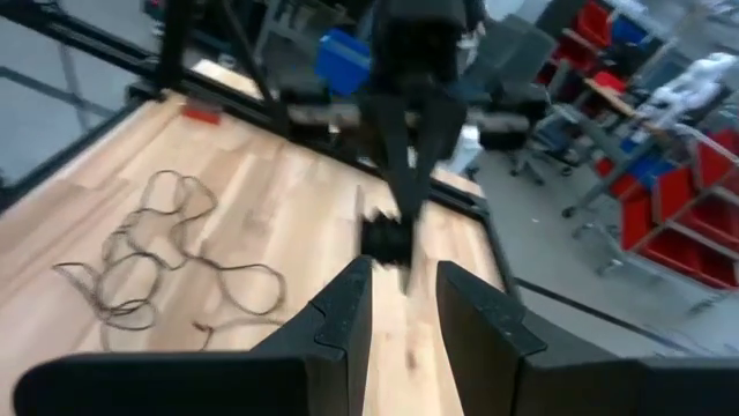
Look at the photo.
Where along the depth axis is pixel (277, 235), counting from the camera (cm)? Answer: Roughly 55.5 centimeters
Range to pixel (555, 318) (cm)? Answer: Roughly 212.6 centimeters
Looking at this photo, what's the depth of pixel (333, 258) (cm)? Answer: Roughly 57.2 centimeters
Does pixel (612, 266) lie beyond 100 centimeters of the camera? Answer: Yes
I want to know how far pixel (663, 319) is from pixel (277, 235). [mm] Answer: Roughly 3274 millimeters
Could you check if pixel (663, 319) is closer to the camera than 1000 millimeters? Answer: No
